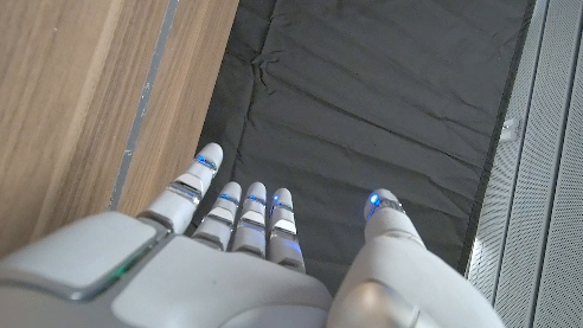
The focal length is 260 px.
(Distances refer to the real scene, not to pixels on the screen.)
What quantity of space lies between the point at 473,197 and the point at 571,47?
3.914 ft

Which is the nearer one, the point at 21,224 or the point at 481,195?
the point at 21,224

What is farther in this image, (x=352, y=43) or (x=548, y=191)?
(x=548, y=191)

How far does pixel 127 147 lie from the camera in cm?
25.8

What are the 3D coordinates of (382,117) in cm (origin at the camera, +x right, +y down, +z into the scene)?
(26.0, -11.9, 75.6)

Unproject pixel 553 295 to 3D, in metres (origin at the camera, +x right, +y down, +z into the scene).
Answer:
(1.162, 0.539, 1.087)

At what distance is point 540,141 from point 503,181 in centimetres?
25.9

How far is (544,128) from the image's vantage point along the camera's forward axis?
1.364m

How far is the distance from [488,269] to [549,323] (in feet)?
1.174

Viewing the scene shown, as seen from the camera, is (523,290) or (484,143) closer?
(484,143)

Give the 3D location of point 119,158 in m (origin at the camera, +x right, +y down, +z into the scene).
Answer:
(-0.158, -0.004, 0.246)

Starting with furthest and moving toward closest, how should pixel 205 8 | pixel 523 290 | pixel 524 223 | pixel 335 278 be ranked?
pixel 524 223
pixel 523 290
pixel 335 278
pixel 205 8

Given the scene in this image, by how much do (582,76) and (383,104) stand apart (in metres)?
1.258

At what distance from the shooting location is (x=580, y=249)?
3.464 feet

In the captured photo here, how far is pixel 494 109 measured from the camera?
32.80 inches

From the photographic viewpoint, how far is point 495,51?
0.835m

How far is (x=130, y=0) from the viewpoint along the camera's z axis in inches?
8.34

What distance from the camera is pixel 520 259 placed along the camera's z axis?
1267 millimetres

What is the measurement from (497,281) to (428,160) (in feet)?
3.552

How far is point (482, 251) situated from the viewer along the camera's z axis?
1479 millimetres

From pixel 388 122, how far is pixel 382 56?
0.176 m

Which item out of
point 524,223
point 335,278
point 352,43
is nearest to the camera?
point 335,278

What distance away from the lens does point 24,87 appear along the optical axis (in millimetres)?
140
